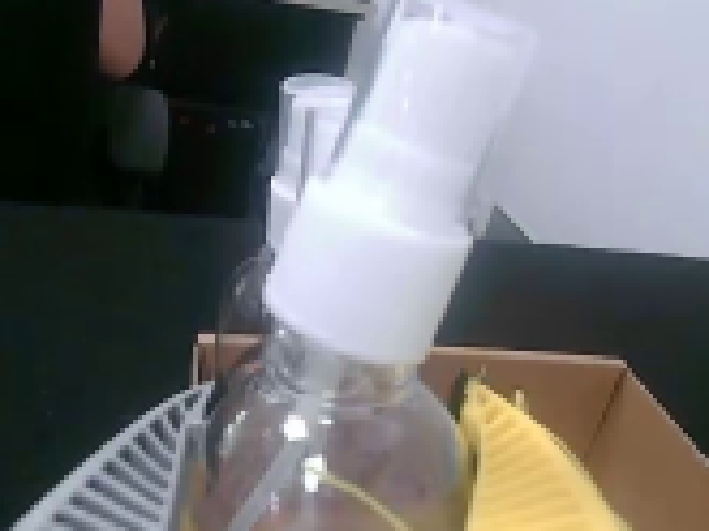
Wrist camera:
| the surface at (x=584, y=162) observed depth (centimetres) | 111.7 |
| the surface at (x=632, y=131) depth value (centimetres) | 102.1 |
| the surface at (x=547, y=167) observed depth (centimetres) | 120.0 |
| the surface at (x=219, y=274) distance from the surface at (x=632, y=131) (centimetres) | 82.1 |
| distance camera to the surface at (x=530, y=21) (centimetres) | 125.8 |
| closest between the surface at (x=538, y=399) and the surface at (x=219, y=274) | surface at (x=538, y=399) |
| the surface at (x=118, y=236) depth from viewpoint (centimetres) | 37.8 |
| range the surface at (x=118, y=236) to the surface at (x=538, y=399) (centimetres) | 23.4 |
